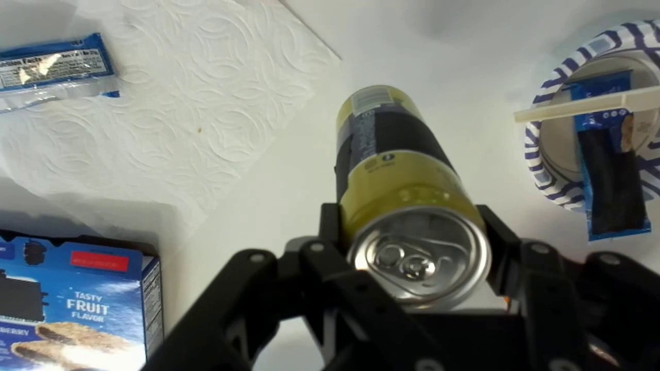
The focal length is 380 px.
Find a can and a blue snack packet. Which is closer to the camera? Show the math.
Can: pixel (413, 236), depth ≈ 13.8 cm
Blue snack packet: pixel (53, 71), depth ≈ 29.2 cm
Depths: 13.8 < 29.2
Closer: can
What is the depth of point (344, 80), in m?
0.32
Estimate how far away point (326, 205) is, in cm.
15.7
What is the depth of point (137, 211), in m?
0.36
